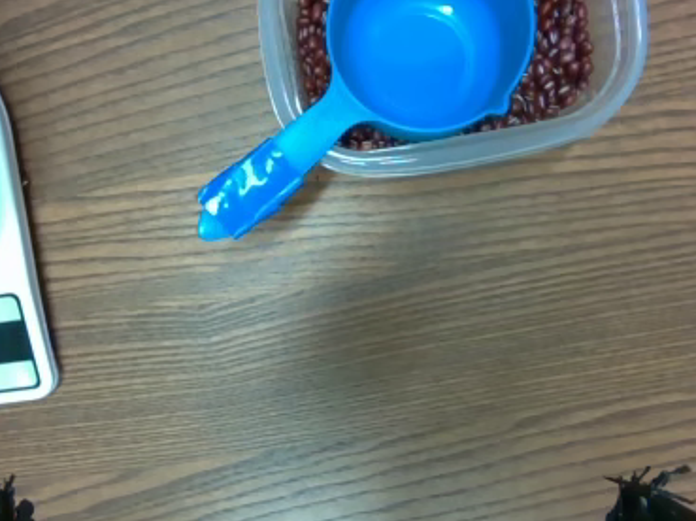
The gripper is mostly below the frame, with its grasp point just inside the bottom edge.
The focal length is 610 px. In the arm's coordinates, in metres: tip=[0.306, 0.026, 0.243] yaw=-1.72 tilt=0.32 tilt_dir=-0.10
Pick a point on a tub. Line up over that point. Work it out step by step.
Tub: at (625, 40)
Where the gripper would land: (322, 303)
Offset right in the picture ≈ 0.128 m
Offset up in the picture ≈ 0.123 m
Picture right, in the arm's axes = (cos(yaw), sin(yaw)) = (cos(-1.72), sin(-1.72)) = (-0.149, -0.989)
Picture up, in the arm's axes = (-sin(yaw), cos(yaw)) = (0.989, -0.149)
Move = offset right × picture right + offset up × picture up = 0.128 × (-0.149, -0.989) + 0.123 × (0.989, -0.149) = (0.103, -0.145) m
Target = tip + move = (0.306, 0.026) + (0.103, -0.145) = (0.409, -0.119) m
Length of the move = √(0.103² + (-0.145)²) = 0.178 m
Lined up to begin with (within 0.02 m)? 0.178 ≥ 0.02, so no
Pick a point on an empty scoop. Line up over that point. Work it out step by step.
Empty scoop: at (423, 51)
Where the gripper would land: (322, 303)
Offset right in the picture ≈ 0.048 m
Offset up in the picture ≈ 0.126 m
Picture right, in the arm's axes = (cos(yaw), sin(yaw)) = (cos(-1.72), sin(-1.72)) = (-0.149, -0.989)
Picture up, in the arm's axes = (-sin(yaw), cos(yaw)) = (0.989, -0.149)
Move = offset right × picture right + offset up × picture up = 0.048 × (-0.149, -0.989) + 0.126 × (0.989, -0.149) = (0.117, -0.066) m
Target = tip + move = (0.306, 0.026) + (0.117, -0.066) = (0.423, -0.040) m
Length of the move = √(0.117² + (-0.066)²) = 0.134 m
Lined up to begin with (within 0.02 m)? 0.134 ≥ 0.02, so no
